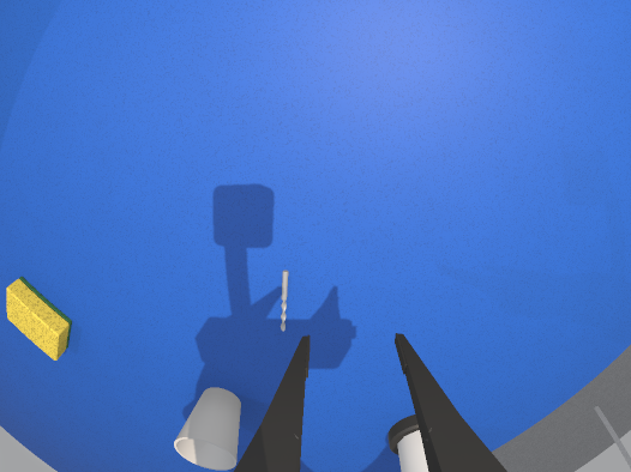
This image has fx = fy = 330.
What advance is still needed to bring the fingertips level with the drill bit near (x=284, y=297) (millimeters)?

Looks like 133 millimeters.

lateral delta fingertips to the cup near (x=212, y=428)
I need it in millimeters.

For the cup near (x=212, y=428): 134 millimeters to the left.

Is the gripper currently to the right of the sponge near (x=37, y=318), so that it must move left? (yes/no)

yes

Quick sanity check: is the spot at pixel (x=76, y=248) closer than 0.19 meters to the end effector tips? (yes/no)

no

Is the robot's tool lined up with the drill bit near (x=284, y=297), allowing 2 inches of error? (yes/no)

no

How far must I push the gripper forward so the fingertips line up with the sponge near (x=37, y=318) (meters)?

Approx. 0.111 meters.

